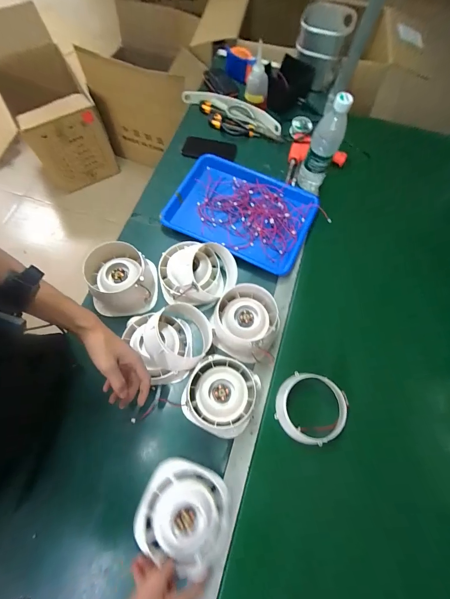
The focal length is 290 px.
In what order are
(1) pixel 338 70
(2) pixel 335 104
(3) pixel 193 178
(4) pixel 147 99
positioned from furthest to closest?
(4) pixel 147 99, (1) pixel 338 70, (3) pixel 193 178, (2) pixel 335 104

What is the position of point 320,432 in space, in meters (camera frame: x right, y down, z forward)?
(0.180, 0.251, 0.543)

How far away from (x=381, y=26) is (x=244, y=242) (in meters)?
1.160

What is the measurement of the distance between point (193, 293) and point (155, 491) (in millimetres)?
344

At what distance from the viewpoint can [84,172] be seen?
60.54 inches

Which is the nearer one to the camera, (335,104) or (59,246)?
(335,104)

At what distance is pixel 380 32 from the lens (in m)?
1.118

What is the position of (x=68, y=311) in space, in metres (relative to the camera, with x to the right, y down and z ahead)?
(-0.219, 0.017, 0.403)

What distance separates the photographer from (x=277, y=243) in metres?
0.690

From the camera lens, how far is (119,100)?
133.8 centimetres

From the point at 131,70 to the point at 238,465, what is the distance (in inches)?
57.32

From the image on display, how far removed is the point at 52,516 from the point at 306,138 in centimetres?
99.8

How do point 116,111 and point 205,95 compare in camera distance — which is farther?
point 116,111

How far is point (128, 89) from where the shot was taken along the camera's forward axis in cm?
127.2

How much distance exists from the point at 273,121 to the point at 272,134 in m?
0.033

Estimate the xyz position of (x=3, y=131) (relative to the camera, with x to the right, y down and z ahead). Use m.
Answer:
(-1.028, -0.781, 1.337)

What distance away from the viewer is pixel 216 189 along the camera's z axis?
0.740 metres

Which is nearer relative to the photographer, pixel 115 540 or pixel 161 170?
pixel 115 540

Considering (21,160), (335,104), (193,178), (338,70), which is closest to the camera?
(335,104)

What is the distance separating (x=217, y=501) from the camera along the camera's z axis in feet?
1.568

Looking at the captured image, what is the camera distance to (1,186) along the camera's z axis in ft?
5.230

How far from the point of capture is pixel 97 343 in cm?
41.4

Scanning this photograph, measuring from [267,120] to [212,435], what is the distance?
2.676 ft
